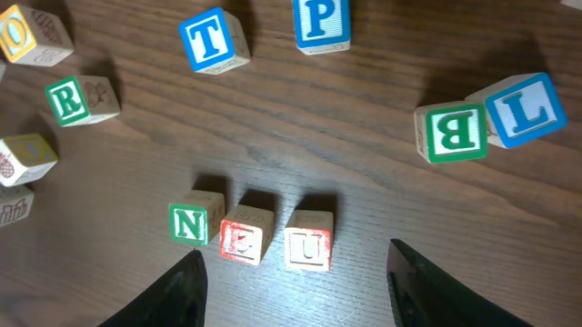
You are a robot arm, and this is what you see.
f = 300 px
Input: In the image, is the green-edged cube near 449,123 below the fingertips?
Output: no
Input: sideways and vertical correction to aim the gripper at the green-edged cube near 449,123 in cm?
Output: right: 8.6 cm / up: 2.5 cm
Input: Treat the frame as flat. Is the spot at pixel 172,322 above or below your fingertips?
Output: below
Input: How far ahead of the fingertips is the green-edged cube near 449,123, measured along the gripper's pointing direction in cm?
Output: 8.1 cm
